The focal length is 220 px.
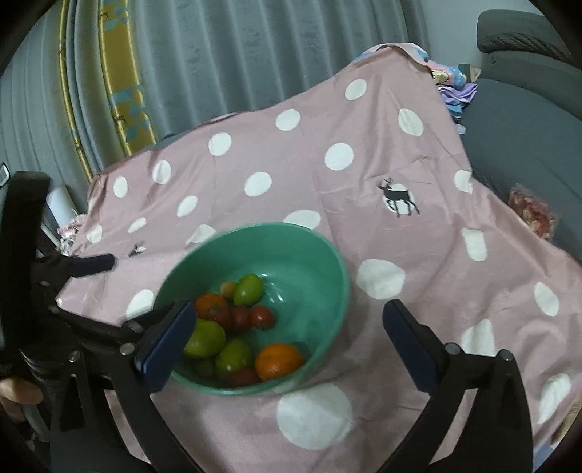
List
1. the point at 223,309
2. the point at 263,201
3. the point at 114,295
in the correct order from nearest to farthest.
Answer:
the point at 223,309 < the point at 114,295 < the point at 263,201

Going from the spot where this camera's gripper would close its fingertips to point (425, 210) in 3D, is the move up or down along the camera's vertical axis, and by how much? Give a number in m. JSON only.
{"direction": "up", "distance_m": 0.089}

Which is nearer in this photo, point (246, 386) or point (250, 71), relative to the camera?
point (246, 386)

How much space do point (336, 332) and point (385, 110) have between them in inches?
18.31

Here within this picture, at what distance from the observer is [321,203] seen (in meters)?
0.431

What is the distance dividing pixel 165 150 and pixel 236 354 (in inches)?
24.41

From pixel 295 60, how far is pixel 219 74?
1.140 ft

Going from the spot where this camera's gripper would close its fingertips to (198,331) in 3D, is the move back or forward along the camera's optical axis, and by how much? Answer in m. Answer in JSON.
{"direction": "forward", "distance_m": 0.050}

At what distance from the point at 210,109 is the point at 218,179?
1.799ft

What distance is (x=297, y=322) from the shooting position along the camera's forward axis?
0.798ft

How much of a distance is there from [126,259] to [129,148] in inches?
31.04

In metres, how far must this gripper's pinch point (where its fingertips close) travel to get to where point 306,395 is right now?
0.113

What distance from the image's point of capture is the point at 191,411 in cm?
16.1

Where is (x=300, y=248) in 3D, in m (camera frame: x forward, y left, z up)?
(0.263, -0.010, -0.012)

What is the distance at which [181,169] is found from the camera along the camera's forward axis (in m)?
0.569

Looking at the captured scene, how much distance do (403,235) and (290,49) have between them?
95.4 centimetres

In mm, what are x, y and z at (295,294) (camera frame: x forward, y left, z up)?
(271, -4, -70)

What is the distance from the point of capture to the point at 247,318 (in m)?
0.237

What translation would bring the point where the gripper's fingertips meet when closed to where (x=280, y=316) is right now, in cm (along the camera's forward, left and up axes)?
(12.6, 1.5, -5.7)

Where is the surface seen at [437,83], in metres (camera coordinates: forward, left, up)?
(0.396, -0.391, 0.415)

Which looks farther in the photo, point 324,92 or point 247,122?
point 247,122

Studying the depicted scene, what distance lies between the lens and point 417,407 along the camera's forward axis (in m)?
0.134

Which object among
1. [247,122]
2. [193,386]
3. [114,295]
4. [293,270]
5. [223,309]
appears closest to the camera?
[193,386]

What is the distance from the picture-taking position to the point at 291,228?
0.260 meters

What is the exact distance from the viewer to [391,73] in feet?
1.249

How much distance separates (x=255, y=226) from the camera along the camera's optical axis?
0.276m

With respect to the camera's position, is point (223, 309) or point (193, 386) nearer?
point (193, 386)
